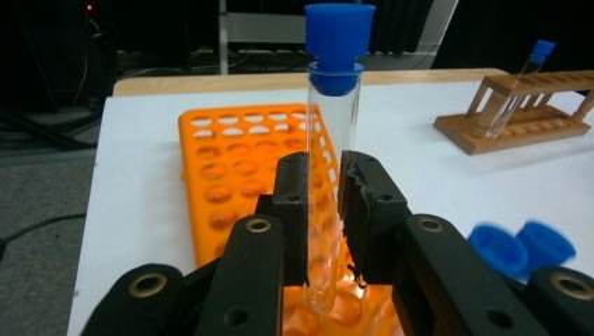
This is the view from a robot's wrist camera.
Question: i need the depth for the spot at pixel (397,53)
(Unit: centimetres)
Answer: approx. 260.0 centimetres

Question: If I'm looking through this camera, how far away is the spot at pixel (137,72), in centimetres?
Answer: approx. 174.9 centimetres

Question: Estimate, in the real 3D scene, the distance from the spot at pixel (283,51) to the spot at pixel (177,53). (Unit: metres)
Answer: approx. 0.935 metres

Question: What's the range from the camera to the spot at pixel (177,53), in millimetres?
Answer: approx. 1565 millimetres

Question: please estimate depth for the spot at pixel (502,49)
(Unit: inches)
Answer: approx. 47.6 inches

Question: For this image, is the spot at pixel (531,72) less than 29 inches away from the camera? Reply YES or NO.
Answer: YES

